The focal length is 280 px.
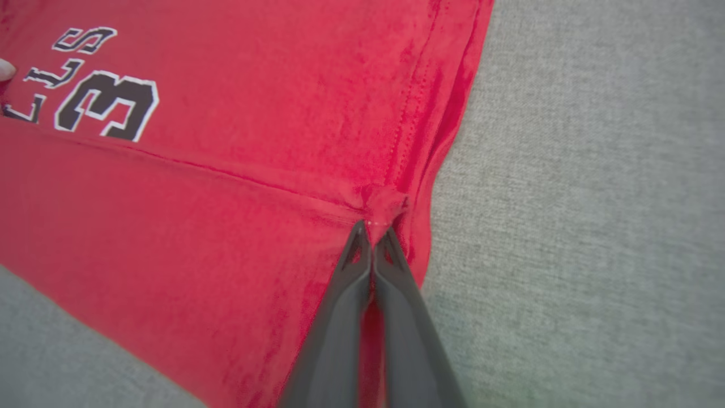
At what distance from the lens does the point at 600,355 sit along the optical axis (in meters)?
0.079

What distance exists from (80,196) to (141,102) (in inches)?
2.27

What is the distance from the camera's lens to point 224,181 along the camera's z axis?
119mm

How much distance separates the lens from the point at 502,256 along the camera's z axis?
0.092 meters

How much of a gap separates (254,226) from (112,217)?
7.7 centimetres

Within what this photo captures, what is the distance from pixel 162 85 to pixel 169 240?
0.090 meters

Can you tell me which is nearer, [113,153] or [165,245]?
[165,245]

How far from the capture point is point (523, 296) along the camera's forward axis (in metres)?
0.088

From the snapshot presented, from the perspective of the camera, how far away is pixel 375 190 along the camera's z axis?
99 mm

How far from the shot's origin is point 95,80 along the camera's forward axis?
16.5 centimetres

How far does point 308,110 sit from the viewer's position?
0.406ft

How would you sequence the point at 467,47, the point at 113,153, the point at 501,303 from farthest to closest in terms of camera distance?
the point at 113,153 > the point at 467,47 > the point at 501,303

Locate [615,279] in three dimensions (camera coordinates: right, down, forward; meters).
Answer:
(0.080, 0.024, 0.084)

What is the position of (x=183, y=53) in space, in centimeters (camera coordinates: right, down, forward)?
(-10.0, -8.5, 15.4)

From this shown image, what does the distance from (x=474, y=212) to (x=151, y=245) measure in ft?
0.437

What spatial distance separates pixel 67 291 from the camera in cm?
12.3

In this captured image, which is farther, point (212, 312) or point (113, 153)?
point (113, 153)

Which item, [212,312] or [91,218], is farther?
[91,218]

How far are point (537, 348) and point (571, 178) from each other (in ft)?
0.188

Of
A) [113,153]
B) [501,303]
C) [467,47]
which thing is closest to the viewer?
[501,303]

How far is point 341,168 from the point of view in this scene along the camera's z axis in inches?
4.31

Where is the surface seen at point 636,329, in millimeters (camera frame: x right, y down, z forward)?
(83, 38, 79)

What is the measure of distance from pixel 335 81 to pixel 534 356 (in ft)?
0.420
